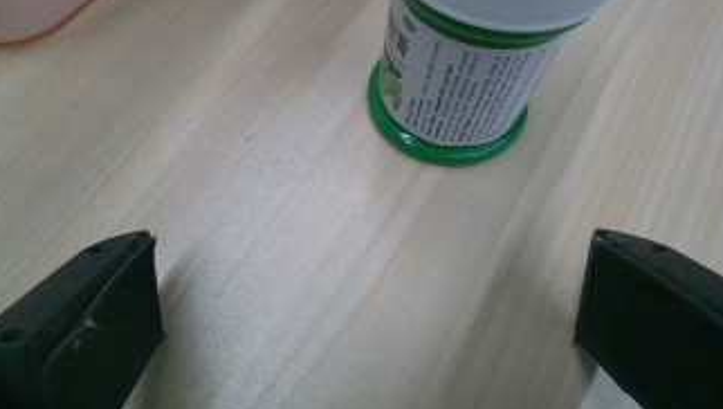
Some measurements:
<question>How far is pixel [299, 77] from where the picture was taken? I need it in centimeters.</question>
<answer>roughly 12.8cm</answer>
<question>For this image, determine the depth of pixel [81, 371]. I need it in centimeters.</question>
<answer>roughly 6.0cm</answer>
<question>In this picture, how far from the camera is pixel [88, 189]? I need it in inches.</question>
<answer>roughly 4.3in</answer>
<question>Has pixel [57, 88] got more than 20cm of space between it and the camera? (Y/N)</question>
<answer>N</answer>
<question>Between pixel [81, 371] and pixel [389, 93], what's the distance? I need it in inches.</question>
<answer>roughly 3.3in</answer>
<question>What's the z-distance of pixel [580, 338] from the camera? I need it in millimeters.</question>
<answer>roughly 102mm</answer>
